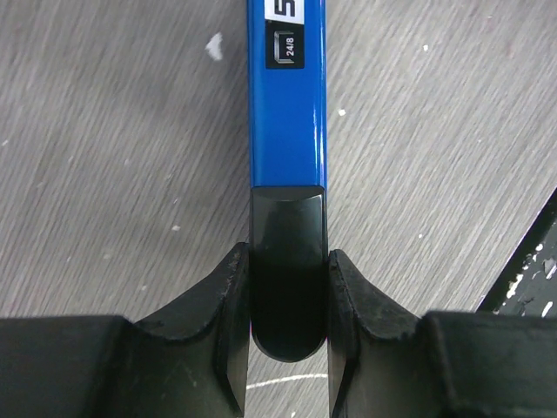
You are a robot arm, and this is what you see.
[request] Say the depth of the spot at pixel 488,138. I need it in mm. No need to be exact. Format: JSON
[reply] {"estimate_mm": 188}
[request] Please report the distance between the lens and the spot at pixel 491,288. I need it in mm. No need to be exact. Format: JSON
[reply] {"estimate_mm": 213}
[request] From the spot at pixel 488,138, how far is the spot at pixel 22,288 in mm? No need to be exact. Format: JSON
[reply] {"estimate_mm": 239}
[request] what is distance of the spot at pixel 204,133 to the camera
I need it in mm. No need to be exact. Format: JSON
[reply] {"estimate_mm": 170}
[request] Depth reading at the spot at pixel 385,256 in mm? No need to be exact. Format: JSON
[reply] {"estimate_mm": 197}
[request] I'd like to know how much farther the spot at pixel 329,138 is than the spot at pixel 318,152 from where the camera is. I need it in mm. No need to be exact. Format: JSON
[reply] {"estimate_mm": 49}
[request] I'd like the distance from the camera to the spot at pixel 22,288. I need it in mm. No need to be exact. Format: JSON
[reply] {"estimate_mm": 177}
